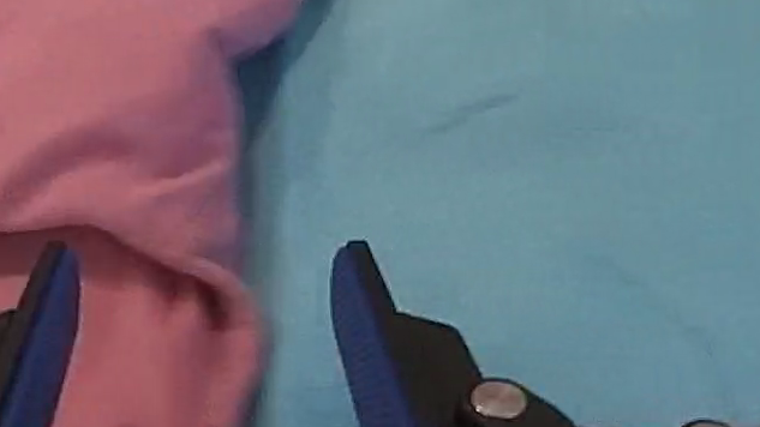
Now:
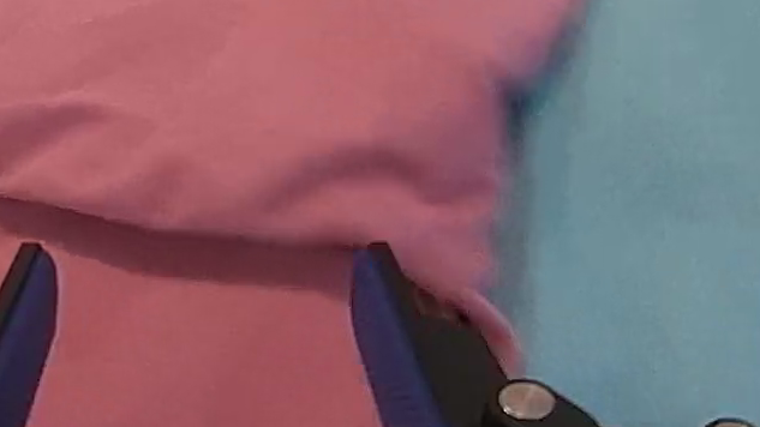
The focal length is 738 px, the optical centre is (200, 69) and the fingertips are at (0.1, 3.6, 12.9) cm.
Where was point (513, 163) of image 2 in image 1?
[252, 123]
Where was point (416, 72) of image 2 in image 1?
[145, 49]
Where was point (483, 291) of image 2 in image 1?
[211, 256]
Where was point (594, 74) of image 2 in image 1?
[357, 18]
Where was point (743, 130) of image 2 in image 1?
[524, 48]
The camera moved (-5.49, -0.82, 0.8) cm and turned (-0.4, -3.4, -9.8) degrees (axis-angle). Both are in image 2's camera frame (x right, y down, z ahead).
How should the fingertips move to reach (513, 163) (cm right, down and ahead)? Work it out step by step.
In image 1: (252, 123)
Lens distortion: too large to triangulate
Estimated depth ≈ 17.3 cm
Right of the camera ≈ 7.9 cm
Down from the camera ≈ 2.4 cm
Offset = (right, down, depth) - fingertips = (7.9, 2.4, 17.3) - (0.1, 3.6, 12.9) = (7.8, -1.2, 4.4) cm
Between the fingers? no
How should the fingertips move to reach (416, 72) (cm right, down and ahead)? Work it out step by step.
In image 1: (145, 49)
Lens distortion: small
Corrected for the turn = (145, 49) rotated by (0.4, 3.4, 9.8) degrees = (193, 39)
Shift in x = 193 - 416 = -223 px
Pixels from centre = 193 - 200 = -7 px
Depth = (focal length × move right - pixels from centre × move ahead) / shift = (738 × (-5.49) - (-7) × 0.8) / (-223) = (-4051.62 - (-5.6)) / (-223) = -4046.02 / (-223) = 18.1 cm
Right of the camera = (x - centre x) × depth / focal length = (416 - 200) × 18.1 / 738 = 5.3 cm
Down from the camera = (y - centre y) × depth / focal length = (72 - 69) × 18.1 / 738 = 0.1 cm
Offset = (right, down, depth) - fingertips = (5.3, 0.1, 18.1) - (0.1, 3.6, 12.9) = (5.2, -3.5, 5.2) cm
Between the fingers? no
